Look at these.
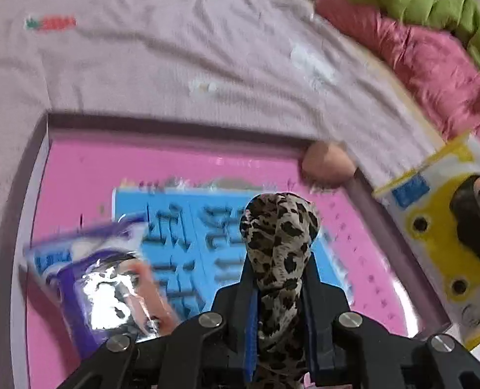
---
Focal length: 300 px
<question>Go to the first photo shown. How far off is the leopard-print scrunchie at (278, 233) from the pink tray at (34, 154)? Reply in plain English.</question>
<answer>185 mm</answer>
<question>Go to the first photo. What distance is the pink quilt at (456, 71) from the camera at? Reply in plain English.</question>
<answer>Its depth is about 684 mm.</answer>
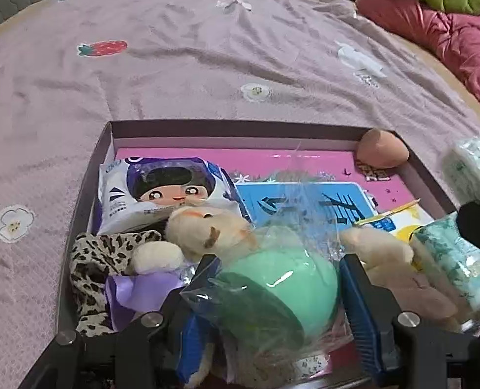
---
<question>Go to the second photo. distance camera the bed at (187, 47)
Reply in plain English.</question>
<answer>That's 380 mm.</answer>
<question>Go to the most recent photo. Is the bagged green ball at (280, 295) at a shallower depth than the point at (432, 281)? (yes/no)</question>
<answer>yes</answer>
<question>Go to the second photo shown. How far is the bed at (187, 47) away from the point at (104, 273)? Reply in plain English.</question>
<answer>Best guess: 344 mm.</answer>
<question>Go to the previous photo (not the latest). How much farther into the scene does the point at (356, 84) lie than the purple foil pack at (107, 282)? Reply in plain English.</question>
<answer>That's about 397 mm.</answer>
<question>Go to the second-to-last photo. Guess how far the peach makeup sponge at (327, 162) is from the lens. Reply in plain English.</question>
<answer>Depth: 282 mm.</answer>
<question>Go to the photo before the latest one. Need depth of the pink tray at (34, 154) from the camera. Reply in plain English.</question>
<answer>That's 180 mm.</answer>
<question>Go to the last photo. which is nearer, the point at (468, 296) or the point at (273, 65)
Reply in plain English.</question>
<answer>It looks like the point at (468, 296) is nearer.</answer>
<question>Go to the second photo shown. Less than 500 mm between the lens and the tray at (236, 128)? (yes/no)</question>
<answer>yes</answer>
